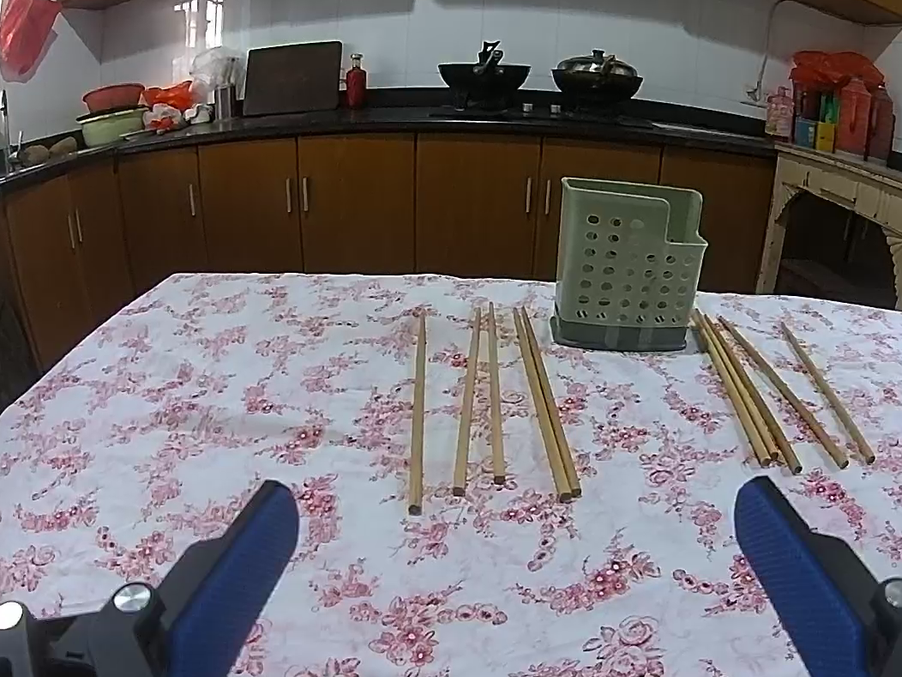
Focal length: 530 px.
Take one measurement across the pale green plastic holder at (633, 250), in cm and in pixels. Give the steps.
Real size ~ 13.0 cm
Edge pixels: (558, 261), (700, 271)
Size in the image = sqrt((700 - 558)**2 + (271 - 261)**2) = 142 px
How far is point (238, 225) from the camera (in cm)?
154.6
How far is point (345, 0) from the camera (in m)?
1.726
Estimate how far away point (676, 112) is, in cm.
198.8
